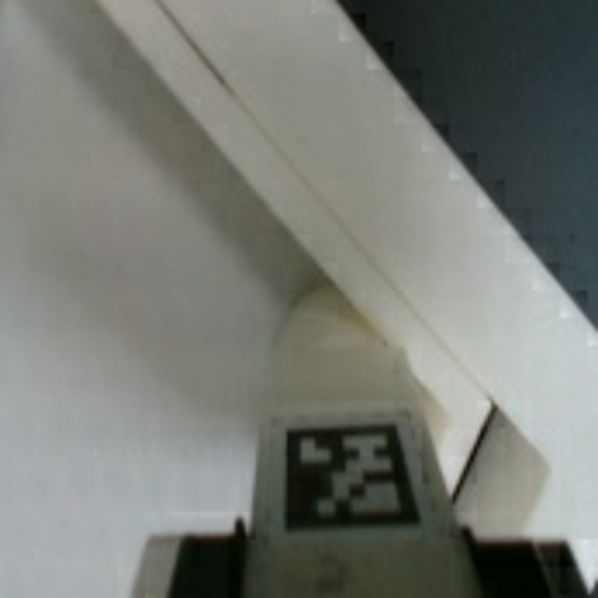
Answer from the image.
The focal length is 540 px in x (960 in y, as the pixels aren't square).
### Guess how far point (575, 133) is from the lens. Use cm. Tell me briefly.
Point (575, 133) appears at a camera distance of 14.3 cm.

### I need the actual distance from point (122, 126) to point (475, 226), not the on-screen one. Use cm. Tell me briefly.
The distance separating point (122, 126) and point (475, 226) is roughly 8.8 cm.

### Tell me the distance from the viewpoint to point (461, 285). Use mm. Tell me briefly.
The depth of point (461, 285) is 119 mm.

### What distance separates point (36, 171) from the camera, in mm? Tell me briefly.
Point (36, 171) lies at roughly 142 mm from the camera.

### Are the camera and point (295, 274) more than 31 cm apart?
No

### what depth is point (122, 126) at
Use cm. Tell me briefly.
The range from the camera to point (122, 126) is 14.1 cm.

